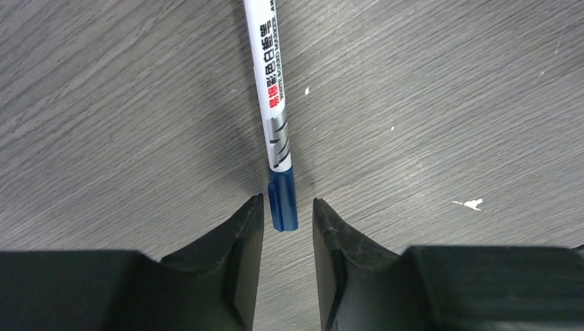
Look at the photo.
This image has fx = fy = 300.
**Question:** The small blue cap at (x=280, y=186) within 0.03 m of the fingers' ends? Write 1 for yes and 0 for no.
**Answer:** 1

